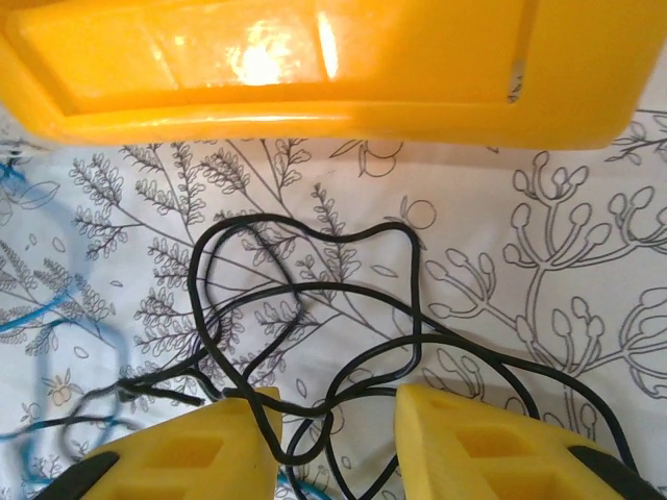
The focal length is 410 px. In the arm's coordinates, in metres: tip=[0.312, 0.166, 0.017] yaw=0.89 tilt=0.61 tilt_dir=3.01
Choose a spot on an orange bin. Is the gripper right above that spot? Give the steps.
Orange bin: pixel (314, 116)
Going straight down, the gripper lands at: (350, 397)
Offset right in the picture ≈ 0.007 m (measured parallel to the ground, though from here the point appears left of the landing spot)
Offset up in the picture ≈ 0.057 m
Picture right, in the arm's axes = (cos(yaw), sin(yaw)) = (cos(0.89), sin(0.89)) = (0.629, 0.777)
Picture up, in the arm's axes = (-sin(yaw), cos(yaw)) = (-0.777, 0.629)
Move = offset right × picture right + offset up × picture up = 0.007 × (0.629, 0.777) + 0.057 × (-0.777, 0.629) = (-0.040, 0.041) m
Goal = tip + move = (0.312, 0.166) + (-0.040, 0.041) = (0.272, 0.207) m
Length of the move = √((-0.040)² + 0.041²) = 0.057 m
Lined up (within 0.02 m)? 0.057 ≥ 0.02, so no
